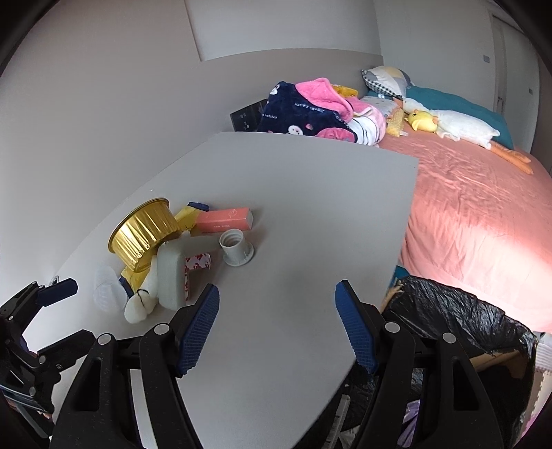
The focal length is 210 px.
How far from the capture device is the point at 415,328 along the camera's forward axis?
0.268m

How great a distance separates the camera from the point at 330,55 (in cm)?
81.2

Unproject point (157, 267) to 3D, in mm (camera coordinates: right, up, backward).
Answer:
(-103, -30, -160)

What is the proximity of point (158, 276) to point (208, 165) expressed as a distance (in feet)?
0.939

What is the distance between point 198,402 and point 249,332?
7.7cm

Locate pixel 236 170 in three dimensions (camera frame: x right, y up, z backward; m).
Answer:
(-0.069, 0.105, -0.345)

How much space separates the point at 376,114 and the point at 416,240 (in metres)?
0.545

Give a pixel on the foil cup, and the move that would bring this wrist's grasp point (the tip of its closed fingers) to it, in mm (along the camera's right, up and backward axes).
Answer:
(145, 235), offset (-112, 34, -25)

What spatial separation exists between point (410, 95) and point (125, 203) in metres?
1.897

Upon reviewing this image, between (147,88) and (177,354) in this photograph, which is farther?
(147,88)

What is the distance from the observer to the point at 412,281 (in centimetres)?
24.0

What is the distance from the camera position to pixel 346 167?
0.960ft

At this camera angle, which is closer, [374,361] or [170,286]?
[374,361]

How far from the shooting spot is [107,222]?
1.091 ft

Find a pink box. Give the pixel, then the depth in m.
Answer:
[228,219], 0.230 m

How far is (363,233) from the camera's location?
0.671ft

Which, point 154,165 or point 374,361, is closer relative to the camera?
point 374,361

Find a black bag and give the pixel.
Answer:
(459, 325)

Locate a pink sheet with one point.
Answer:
[476, 221]

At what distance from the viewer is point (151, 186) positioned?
0.387 m

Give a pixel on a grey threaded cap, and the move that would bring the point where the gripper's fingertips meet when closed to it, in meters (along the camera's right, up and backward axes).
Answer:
[236, 250], offset (-0.038, 0.019, -0.065)

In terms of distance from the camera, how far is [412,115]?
3.264 ft
